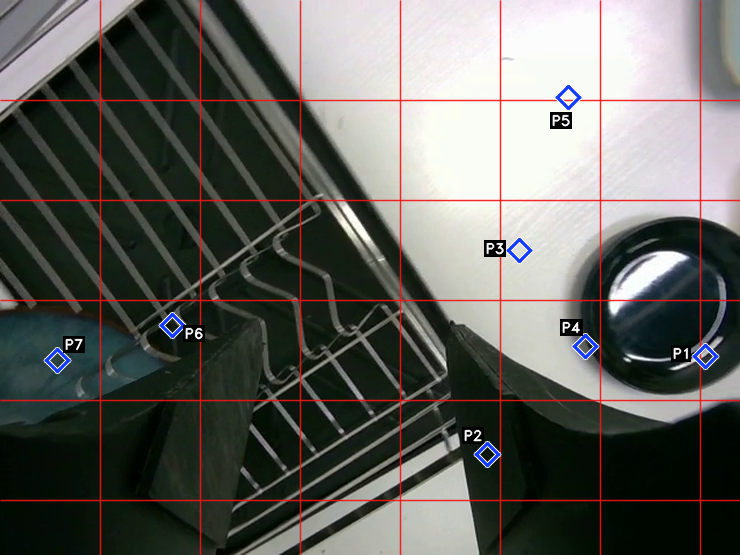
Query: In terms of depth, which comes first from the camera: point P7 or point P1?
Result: Point P7
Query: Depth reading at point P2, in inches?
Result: About 3.8 inches
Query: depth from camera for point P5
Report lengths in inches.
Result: About 14.6 inches
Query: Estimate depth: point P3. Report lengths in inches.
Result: About 15.3 inches
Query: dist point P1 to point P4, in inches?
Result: About 3.9 inches
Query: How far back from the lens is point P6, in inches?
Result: About 14.8 inches
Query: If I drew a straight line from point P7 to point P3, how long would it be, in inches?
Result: About 14.2 inches
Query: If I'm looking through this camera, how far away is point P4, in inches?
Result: About 15.6 inches
